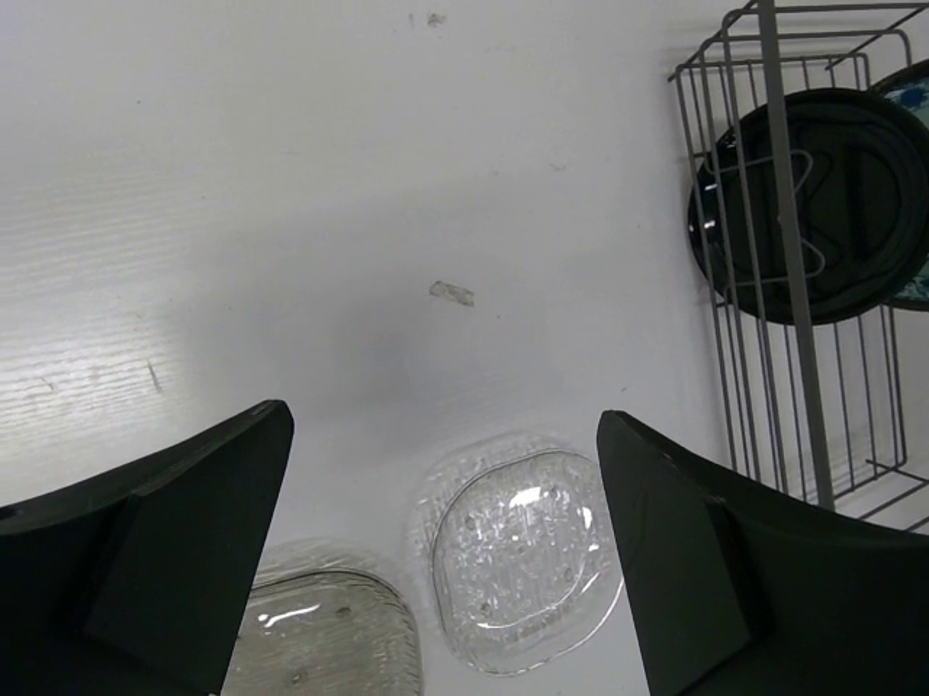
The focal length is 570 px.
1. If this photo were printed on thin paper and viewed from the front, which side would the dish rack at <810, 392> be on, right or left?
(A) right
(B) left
(A) right
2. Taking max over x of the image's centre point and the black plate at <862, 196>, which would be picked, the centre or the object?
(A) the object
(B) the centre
(A) the object
